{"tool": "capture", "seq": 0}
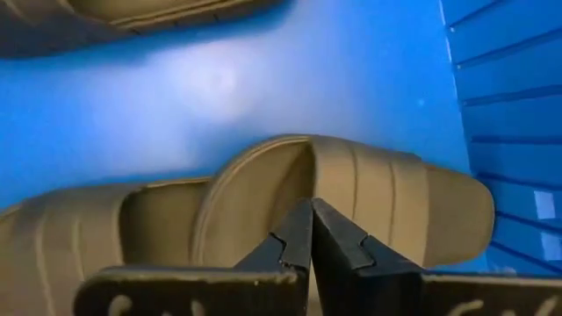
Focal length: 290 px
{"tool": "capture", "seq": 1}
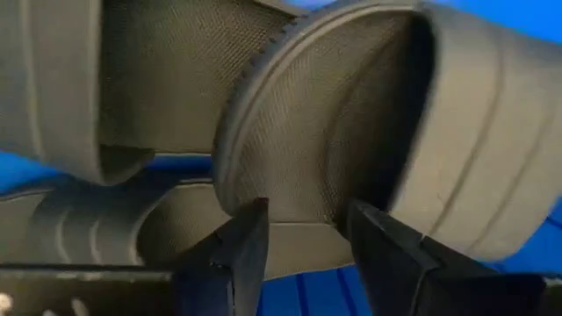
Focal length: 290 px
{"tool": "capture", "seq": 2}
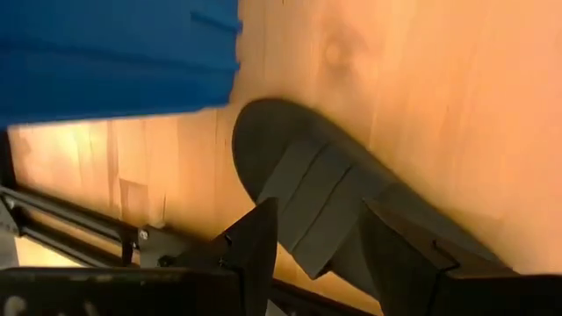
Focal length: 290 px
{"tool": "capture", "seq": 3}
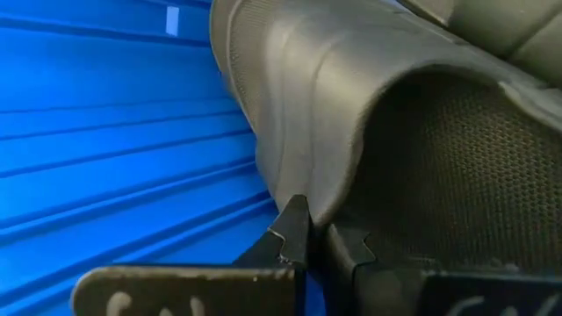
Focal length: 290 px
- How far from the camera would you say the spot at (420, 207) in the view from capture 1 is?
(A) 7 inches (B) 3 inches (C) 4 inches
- C
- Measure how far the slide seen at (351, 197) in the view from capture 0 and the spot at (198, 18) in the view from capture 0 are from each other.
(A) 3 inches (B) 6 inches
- B
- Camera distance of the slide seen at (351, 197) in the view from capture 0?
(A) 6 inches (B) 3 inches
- A
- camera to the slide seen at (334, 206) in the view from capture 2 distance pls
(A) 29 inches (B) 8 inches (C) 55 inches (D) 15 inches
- B
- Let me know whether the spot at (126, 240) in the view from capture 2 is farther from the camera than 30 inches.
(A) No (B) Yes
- A
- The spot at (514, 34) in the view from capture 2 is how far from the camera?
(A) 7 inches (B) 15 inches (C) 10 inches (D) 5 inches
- A
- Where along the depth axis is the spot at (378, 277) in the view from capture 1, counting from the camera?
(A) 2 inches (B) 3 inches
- B
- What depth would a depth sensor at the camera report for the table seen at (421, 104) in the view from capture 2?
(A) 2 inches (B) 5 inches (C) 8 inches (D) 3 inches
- C
